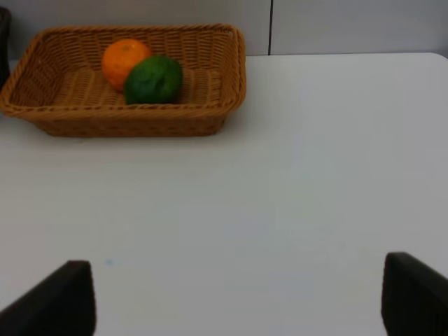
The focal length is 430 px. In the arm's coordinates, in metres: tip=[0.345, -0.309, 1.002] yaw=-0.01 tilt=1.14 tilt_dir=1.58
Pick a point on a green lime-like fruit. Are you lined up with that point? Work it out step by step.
Green lime-like fruit: pixel (152, 82)
Where the gripper would land if lowered straight down: below the image
Error right in the image ~ -0.087 m
Error up in the image ~ 0.374 m
Image right, in the arm's axes = (cos(yaw), sin(yaw)) = (cos(-0.01), sin(-0.01)) = (1.000, -0.010)
Image up, in the arm's axes = (-sin(yaw), cos(yaw)) = (0.010, 1.000)
Move = error right * image right + error up * image up = -0.087 * (1.000, -0.010) + 0.374 * (0.010, 1.000) = (-0.083, 0.375) m
Target = tip + move = (0.345, -0.309) + (-0.083, 0.375) = (0.262, 0.066) m
Distance to move = sqrt((-0.083)**2 + 0.375**2) = 0.384 m
Lined up (within 0.02 m)? 0.384 >= 0.02, so no
